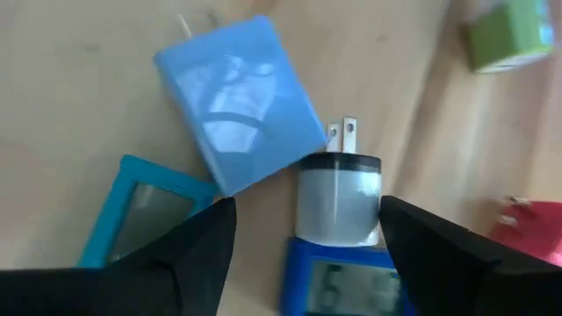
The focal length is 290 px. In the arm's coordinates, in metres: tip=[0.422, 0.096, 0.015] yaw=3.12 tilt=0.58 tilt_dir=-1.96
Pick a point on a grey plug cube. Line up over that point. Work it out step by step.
Grey plug cube: pixel (338, 197)
Spot straight below the gripper: (313, 206)
Gap right in the image ≈ 0.007 m
Gap up in the image ≈ 0.002 m
Image right, in the arm's axes = (cos(yaw), sin(yaw)) = (cos(3.12), sin(3.12)) = (-1.000, 0.022)
Image up, in the arm's axes = (-sin(yaw), cos(yaw)) = (-0.022, -1.000)
Move = gap right * image right + gap up * image up = 0.007 * (-1.000, 0.022) + 0.002 * (-0.022, -1.000) = (-0.007, -0.002) m
Target = tip + move = (0.422, 0.096) + (-0.007, -0.002) = (0.415, 0.094) m
Distance to move = sqrt((-0.007)^2 + (-0.002)^2) = 0.007 m
Already lined up (within 0.02 m)? 0.007 < 0.02, so yes
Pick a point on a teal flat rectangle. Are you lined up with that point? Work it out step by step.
Teal flat rectangle: pixel (132, 219)
Spot straight below the gripper: (313, 206)
Gap right in the image ≈ -0.067 m
Gap up in the image ≈ -0.005 m
Image right, in the arm's axes = (cos(yaw), sin(yaw)) = (cos(3.12), sin(3.12)) = (-1.000, 0.022)
Image up, in the arm's axes = (-sin(yaw), cos(yaw)) = (-0.022, -1.000)
Move = gap right * image right + gap up * image up = -0.067 * (-1.000, 0.022) + (-0.005) * (-0.022, -1.000) = (0.067, 0.004) m
Target = tip + move = (0.422, 0.096) + (0.067, 0.004) = (0.489, 0.100) m
Distance to move = sqrt(0.067^2 + 0.004^2) = 0.067 m
Lined up (within 0.02 m)? 0.067 >= 0.02, so no
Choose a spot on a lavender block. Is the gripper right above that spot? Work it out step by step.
Lavender block: pixel (241, 96)
Spot straight below the gripper: (313, 206)
Gap right in the image ≈ -0.029 m
Gap up in the image ≈ 0.038 m
Image right, in the arm's axes = (cos(yaw), sin(yaw)) = (cos(3.12), sin(3.12)) = (-1.000, 0.022)
Image up, in the arm's axes = (-sin(yaw), cos(yaw)) = (-0.022, -1.000)
Move = gap right * image right + gap up * image up = -0.029 * (-1.000, 0.022) + 0.038 * (-0.022, -1.000) = (0.028, -0.039) m
Target = tip + move = (0.422, 0.096) + (0.028, -0.039) = (0.450, 0.057) m
Distance to move = sqrt(0.028^2 + (-0.039)^2) = 0.048 m
Lined up (within 0.02 m)? 0.048 >= 0.02, so no
